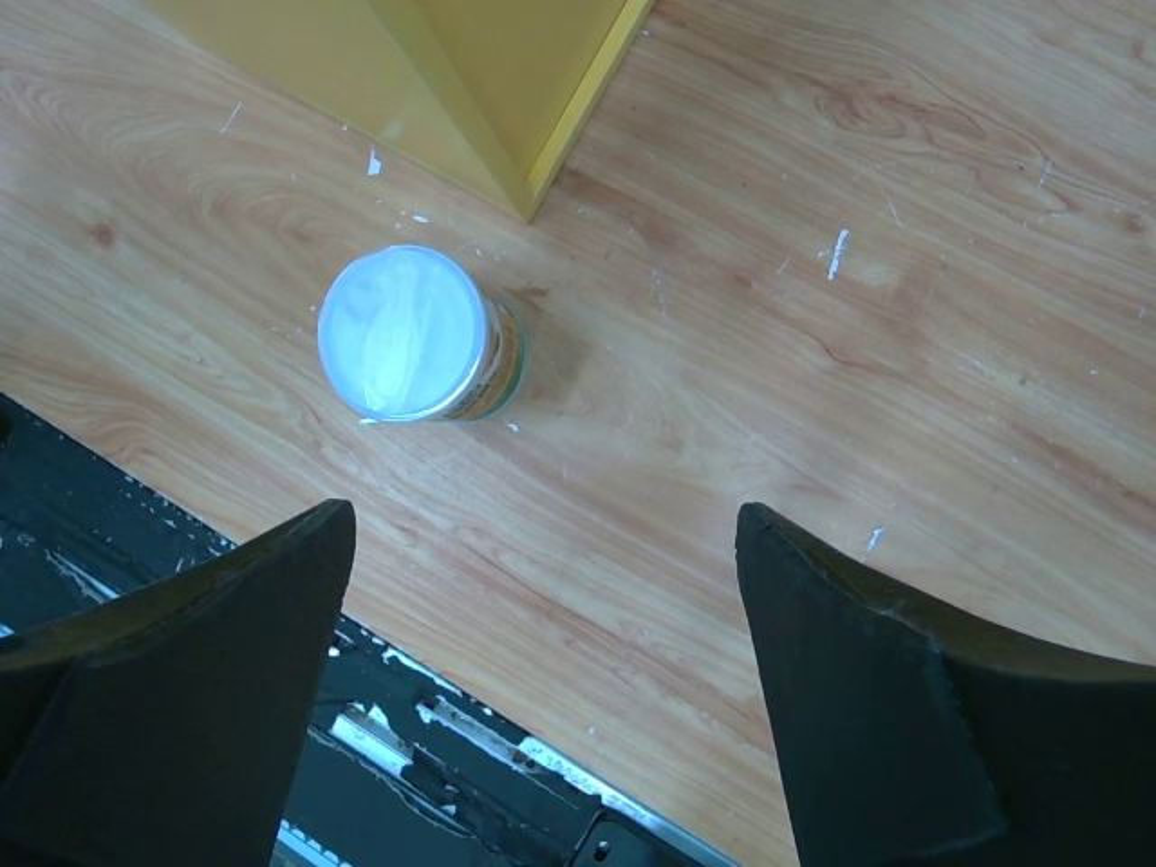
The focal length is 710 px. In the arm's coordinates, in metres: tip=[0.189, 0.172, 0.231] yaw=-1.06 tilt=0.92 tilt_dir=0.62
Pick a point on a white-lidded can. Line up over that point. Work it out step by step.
White-lidded can: at (416, 347)
Going straight down, the gripper lands at: (622, 484)
Offset right in the image ~ -0.078 m
Offset up in the image ~ 0.060 m
Image right, in the arm's axes = (cos(yaw), sin(yaw)) = (cos(-1.06), sin(-1.06)) = (0.489, -0.872)
Image up, in the arm's axes = (-sin(yaw), cos(yaw)) = (0.872, 0.489)
Move = offset right * image right + offset up * image up = -0.078 * (0.489, -0.872) + 0.060 * (0.872, 0.489) = (0.014, 0.097) m
Target = tip + move = (0.189, 0.172) + (0.014, 0.097) = (0.203, 0.269) m
Distance to move = sqrt(0.014**2 + 0.097**2) = 0.098 m
Lined up before the move (within 0.02 m)? 0.098 >= 0.02, so no
